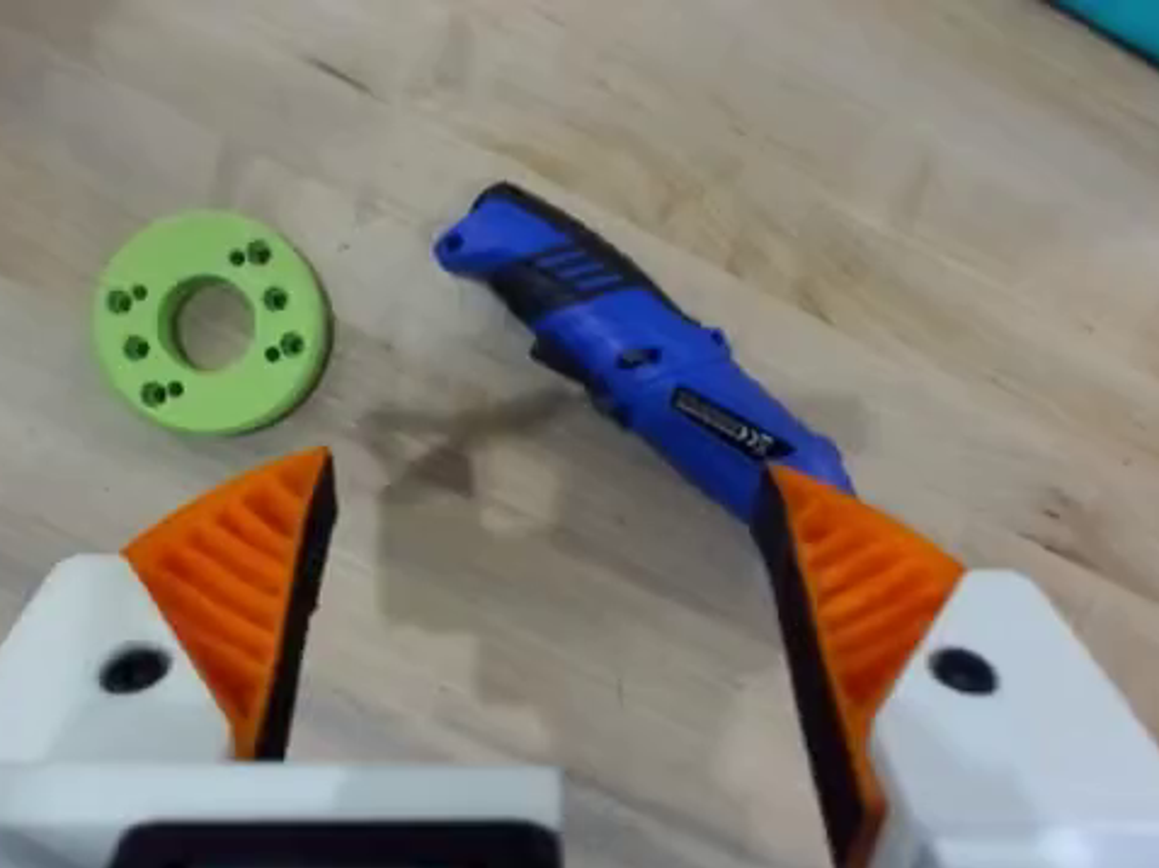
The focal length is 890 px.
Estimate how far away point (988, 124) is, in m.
0.340
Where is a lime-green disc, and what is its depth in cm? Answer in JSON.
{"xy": [212, 326], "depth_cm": 32.9}
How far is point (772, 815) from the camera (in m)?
0.377
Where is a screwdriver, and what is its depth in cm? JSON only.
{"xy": [636, 364], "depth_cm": 29.7}
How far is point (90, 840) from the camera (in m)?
0.072
